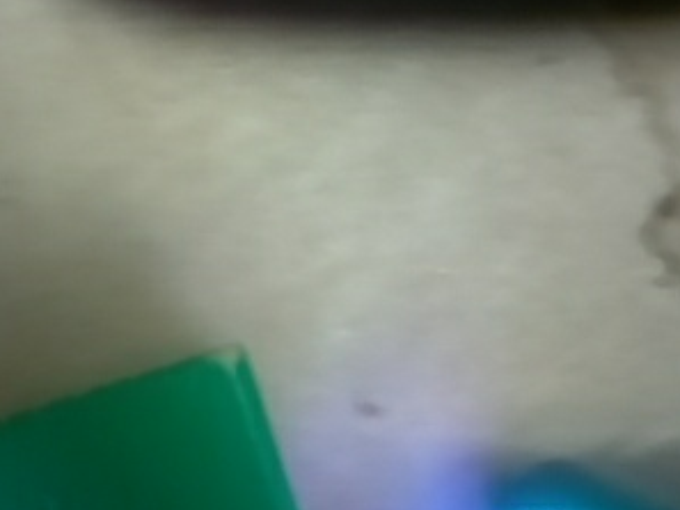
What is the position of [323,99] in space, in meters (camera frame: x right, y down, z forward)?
(-0.002, -0.019, 0.094)

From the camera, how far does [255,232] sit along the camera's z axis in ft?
0.30

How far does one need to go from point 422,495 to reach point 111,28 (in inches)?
2.69

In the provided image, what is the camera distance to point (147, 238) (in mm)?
89

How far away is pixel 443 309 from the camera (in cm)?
9.7

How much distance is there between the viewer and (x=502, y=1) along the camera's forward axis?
0.10m

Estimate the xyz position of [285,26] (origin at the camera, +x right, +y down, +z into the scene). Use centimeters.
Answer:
(-0.6, -2.8, 9.2)

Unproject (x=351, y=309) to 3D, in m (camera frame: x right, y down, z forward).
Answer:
(0.002, 0.007, 0.094)

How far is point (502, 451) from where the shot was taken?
0.322 ft

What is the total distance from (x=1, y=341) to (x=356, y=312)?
0.04 meters

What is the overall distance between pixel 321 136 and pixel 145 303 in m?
0.03

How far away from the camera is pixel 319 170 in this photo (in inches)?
3.68

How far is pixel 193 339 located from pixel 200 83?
0.03 meters

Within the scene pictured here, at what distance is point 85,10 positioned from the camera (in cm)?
8.7

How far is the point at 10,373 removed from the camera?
0.09 meters

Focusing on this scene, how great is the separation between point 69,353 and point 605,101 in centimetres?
7.3

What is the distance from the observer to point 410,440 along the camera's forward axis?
0.10 m
